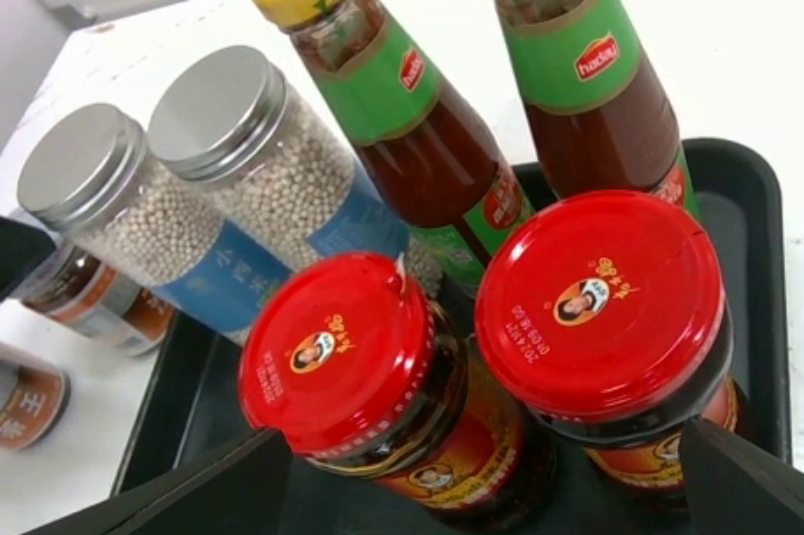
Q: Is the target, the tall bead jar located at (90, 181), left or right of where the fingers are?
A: Left.
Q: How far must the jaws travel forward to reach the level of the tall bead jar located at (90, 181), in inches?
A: Roughly 5.7 inches.
